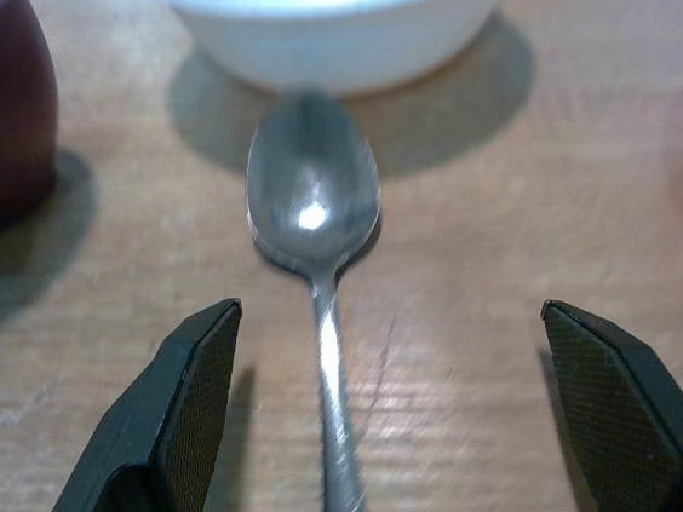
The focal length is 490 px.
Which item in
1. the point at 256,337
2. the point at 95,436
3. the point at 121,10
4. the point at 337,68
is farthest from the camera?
the point at 121,10

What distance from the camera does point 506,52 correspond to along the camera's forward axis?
188mm

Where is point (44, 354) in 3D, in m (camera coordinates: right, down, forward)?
(-0.078, 0.026, 0.127)

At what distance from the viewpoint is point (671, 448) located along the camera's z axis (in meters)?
0.066

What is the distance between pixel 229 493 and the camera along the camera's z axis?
103 mm

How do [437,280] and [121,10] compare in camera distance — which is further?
[121,10]

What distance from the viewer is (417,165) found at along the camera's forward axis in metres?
0.156

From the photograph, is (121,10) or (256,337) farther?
(121,10)

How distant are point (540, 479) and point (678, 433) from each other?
0.131 ft

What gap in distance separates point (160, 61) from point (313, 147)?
0.341 ft

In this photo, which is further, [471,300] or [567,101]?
[567,101]

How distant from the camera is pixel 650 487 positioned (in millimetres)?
69

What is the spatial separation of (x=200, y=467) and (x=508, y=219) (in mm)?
105

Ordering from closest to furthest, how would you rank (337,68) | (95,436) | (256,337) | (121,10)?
(95,436), (256,337), (337,68), (121,10)

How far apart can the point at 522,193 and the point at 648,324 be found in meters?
0.050

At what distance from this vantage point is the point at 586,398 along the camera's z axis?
0.088 m

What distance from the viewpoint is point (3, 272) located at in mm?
143

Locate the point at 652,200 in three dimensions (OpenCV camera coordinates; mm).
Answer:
(89, -16, 140)

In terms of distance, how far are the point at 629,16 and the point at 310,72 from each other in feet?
0.449

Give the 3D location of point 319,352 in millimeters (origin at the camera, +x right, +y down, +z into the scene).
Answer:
(-5, 24, 120)

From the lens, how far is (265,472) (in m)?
0.105

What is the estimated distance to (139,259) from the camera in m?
0.144
